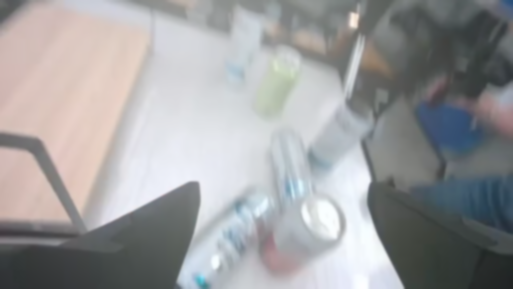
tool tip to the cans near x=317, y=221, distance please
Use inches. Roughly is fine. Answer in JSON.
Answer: {"value_in": 7}
